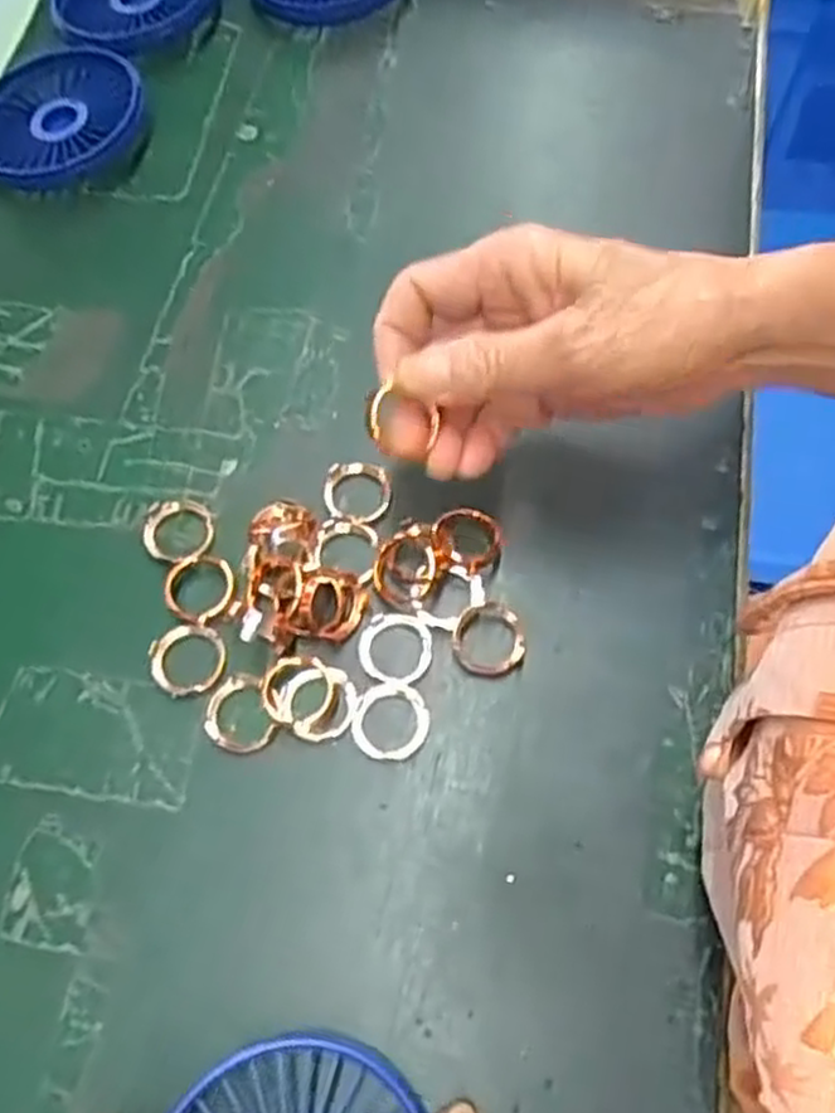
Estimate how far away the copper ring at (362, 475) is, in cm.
37.5
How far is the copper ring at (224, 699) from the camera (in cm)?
33.7
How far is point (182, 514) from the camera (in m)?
0.363
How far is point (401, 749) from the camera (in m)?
0.337
